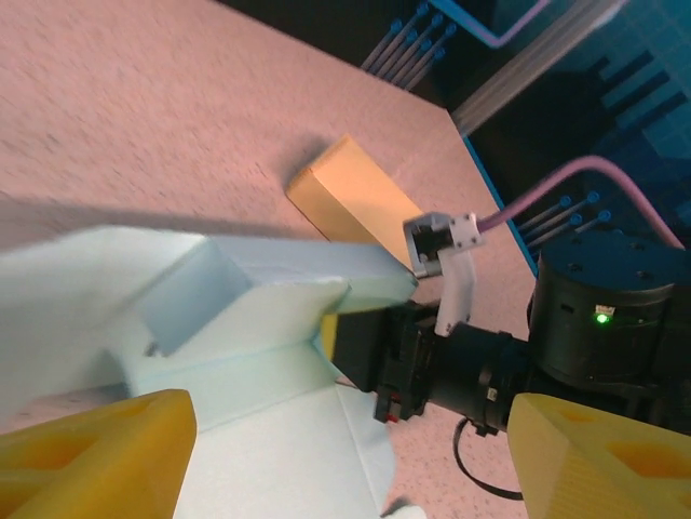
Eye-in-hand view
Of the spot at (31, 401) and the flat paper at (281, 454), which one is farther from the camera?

the flat paper at (281, 454)

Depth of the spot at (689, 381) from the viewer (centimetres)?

approx. 18.6 cm

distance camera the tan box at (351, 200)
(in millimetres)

approx. 407 mm

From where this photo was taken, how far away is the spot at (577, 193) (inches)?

approx. 27.9 in

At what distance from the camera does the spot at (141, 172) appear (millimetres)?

approx. 324 mm

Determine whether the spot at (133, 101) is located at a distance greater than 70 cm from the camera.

nope

